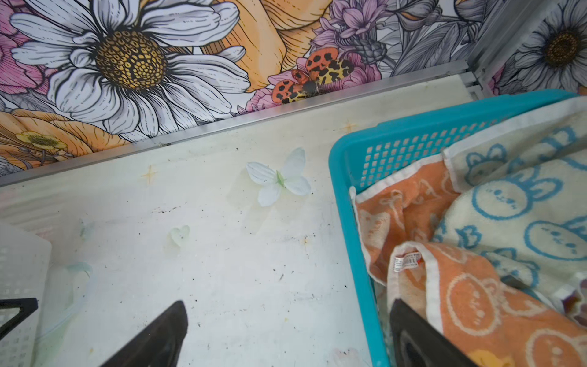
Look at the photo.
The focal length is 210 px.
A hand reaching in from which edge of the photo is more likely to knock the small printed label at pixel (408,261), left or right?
Right
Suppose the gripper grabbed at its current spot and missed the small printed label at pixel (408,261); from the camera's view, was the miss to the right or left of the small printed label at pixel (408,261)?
Left
